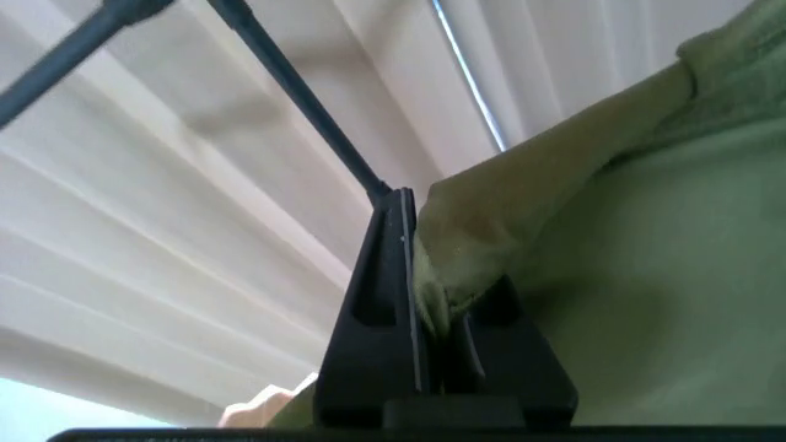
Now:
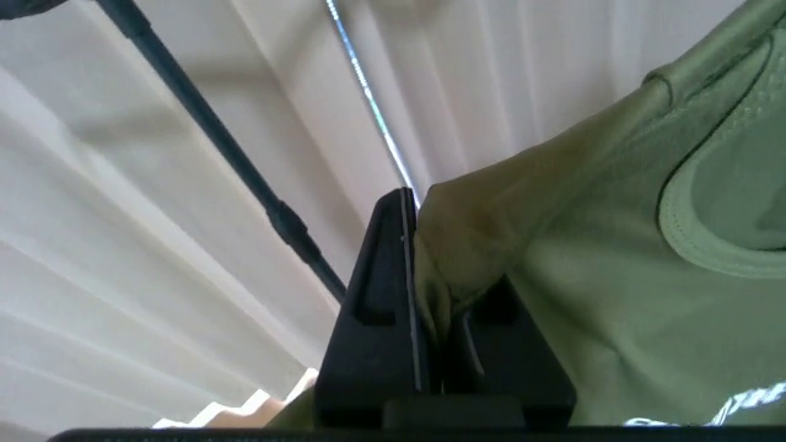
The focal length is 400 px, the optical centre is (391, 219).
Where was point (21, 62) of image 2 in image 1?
[141, 65]
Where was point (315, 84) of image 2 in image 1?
[405, 54]
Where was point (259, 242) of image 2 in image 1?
[353, 219]
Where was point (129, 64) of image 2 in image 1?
[230, 55]
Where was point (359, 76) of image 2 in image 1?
[450, 41]
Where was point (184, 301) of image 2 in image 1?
[286, 276]
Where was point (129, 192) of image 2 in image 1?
[235, 177]
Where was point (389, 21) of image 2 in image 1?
out of view
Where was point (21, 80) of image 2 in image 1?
[142, 82]
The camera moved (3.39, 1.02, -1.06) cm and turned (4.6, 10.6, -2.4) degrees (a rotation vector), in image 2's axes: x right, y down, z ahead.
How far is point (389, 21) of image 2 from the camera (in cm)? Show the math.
Match in image 1: out of view, so can't triangulate
Depth ≈ 51.4 cm
